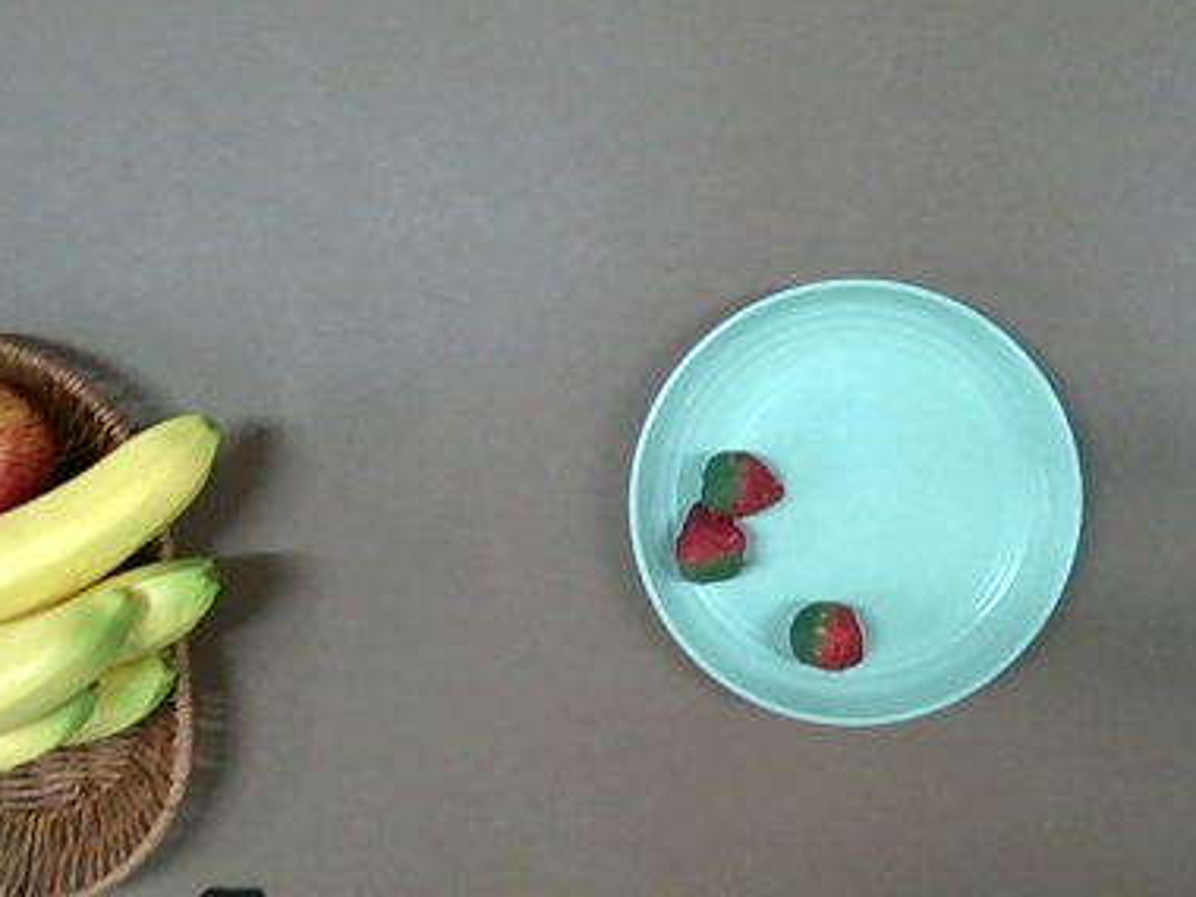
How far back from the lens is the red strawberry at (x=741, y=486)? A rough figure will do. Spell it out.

fifty-four centimetres

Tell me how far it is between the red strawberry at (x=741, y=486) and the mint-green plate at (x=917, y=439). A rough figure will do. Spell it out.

eight centimetres

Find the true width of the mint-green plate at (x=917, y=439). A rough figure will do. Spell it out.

twenty centimetres

